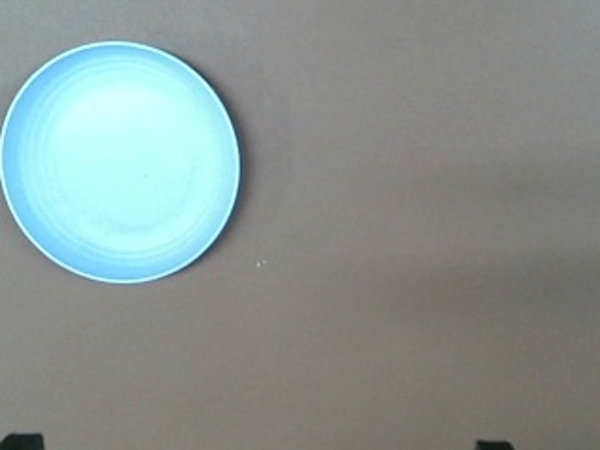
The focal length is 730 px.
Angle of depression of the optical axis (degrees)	79
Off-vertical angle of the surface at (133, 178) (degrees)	89
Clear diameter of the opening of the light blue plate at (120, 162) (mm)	186
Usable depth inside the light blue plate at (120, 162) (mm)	16
